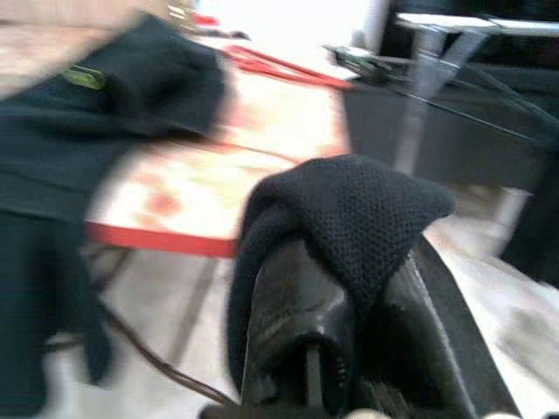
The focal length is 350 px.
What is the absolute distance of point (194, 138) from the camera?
32.3cm

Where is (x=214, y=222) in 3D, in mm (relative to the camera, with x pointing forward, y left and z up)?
(224, 42, -10)

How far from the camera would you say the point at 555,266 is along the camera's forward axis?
96.1 centimetres

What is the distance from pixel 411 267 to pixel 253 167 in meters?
0.242

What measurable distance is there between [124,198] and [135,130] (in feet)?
0.250

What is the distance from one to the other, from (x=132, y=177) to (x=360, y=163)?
22.6 centimetres

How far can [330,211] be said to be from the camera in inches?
2.40

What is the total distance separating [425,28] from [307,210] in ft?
2.615

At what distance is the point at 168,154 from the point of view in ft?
0.956

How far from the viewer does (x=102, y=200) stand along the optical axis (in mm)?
233

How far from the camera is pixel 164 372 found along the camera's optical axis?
0.804 m

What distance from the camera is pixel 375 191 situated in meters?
0.062

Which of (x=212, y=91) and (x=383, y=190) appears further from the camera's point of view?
(x=212, y=91)

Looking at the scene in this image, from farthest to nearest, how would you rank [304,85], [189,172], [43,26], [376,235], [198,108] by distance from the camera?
1. [43,26]
2. [304,85]
3. [198,108]
4. [189,172]
5. [376,235]

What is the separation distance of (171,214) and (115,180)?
0.195ft

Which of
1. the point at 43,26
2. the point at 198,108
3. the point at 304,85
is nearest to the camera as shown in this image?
the point at 198,108

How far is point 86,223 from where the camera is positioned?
218 millimetres

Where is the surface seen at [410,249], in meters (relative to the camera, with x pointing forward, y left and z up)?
(0.058, -0.021, -0.007)

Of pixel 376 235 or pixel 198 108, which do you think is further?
pixel 198 108

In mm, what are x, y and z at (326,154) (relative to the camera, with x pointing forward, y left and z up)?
(337, -44, 50)

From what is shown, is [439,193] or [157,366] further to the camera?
[157,366]

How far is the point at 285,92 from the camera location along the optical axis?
20.02 inches

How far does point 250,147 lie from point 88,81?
0.146 meters
